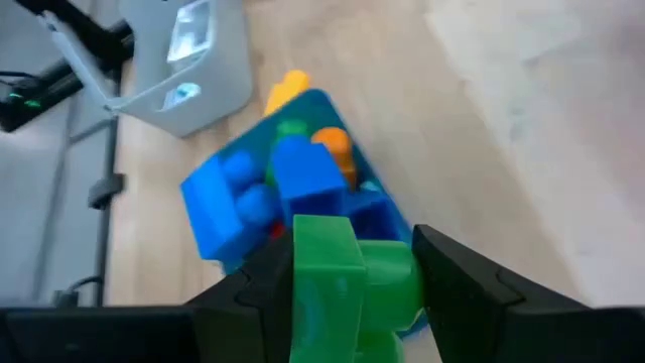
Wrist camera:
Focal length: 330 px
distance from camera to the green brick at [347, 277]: 0.08 m
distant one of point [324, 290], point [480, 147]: point [480, 147]
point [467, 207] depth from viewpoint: 0.24 m
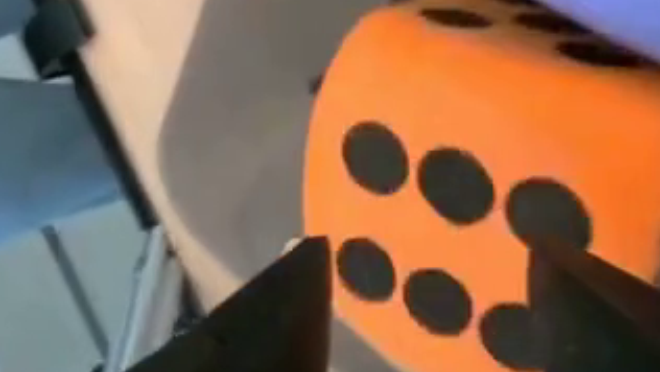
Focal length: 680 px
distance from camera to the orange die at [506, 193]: 0.13 m
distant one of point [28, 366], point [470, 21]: point [28, 366]
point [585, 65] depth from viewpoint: 0.12 m
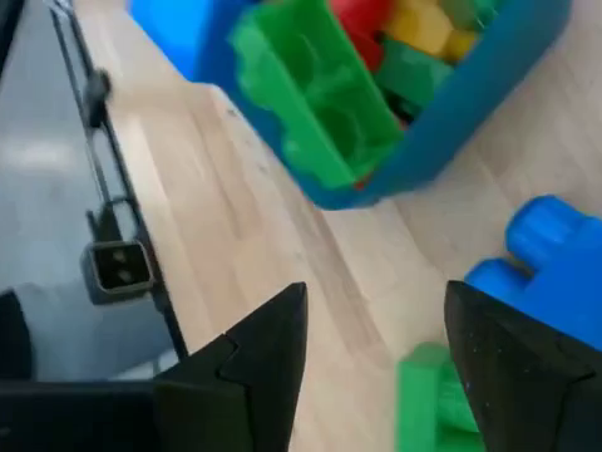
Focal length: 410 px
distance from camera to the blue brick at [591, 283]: 0.13 m
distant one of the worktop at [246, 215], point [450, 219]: the worktop at [246, 215]
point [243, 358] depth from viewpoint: 0.06 m
